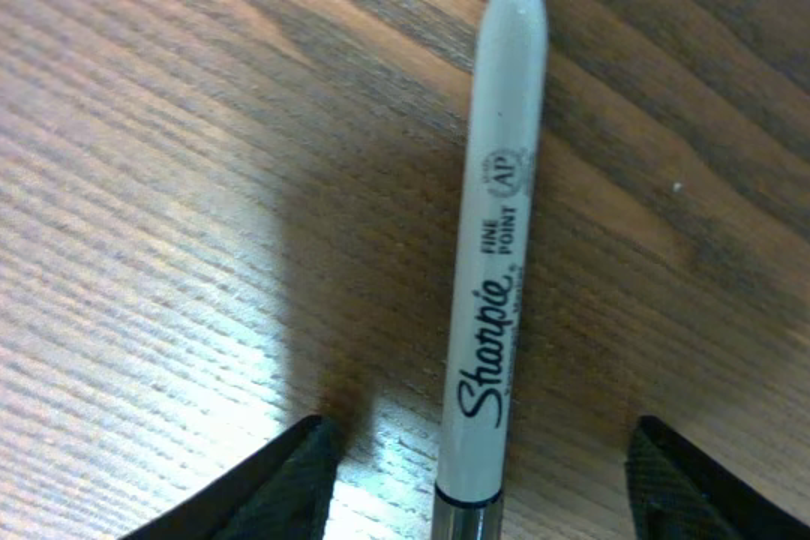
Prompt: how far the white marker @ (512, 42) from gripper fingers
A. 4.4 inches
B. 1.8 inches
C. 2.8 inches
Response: C.

